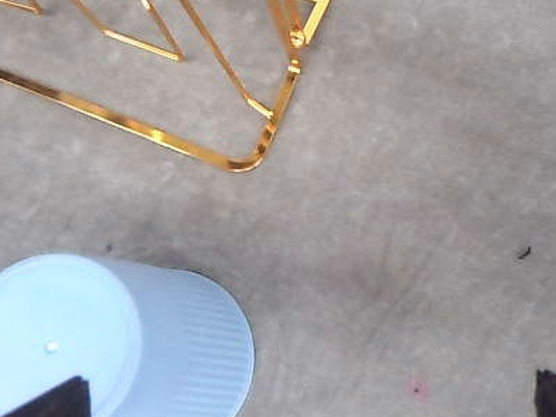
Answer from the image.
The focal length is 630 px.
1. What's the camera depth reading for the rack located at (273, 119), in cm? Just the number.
31.5
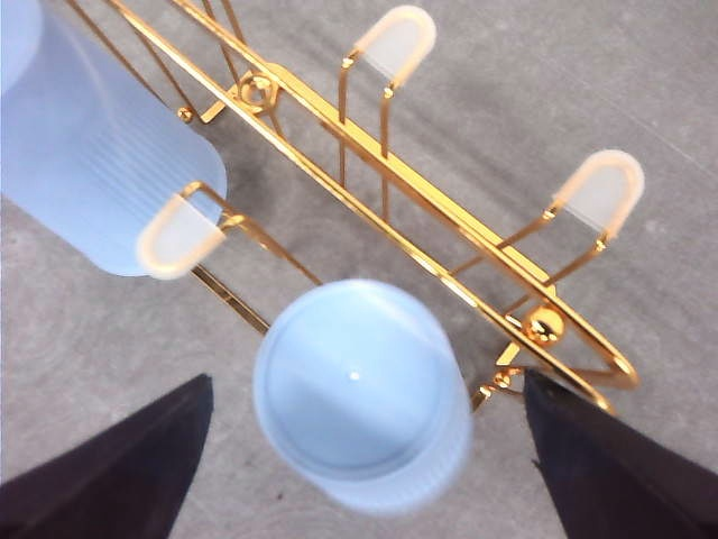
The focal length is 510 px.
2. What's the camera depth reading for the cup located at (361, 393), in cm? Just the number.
13.8
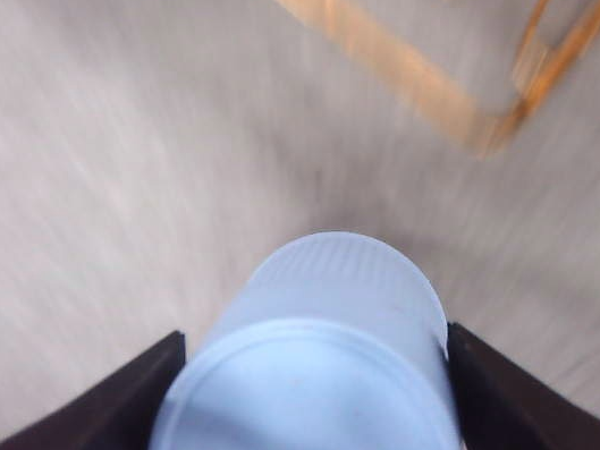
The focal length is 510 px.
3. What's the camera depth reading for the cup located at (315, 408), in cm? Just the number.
8.8
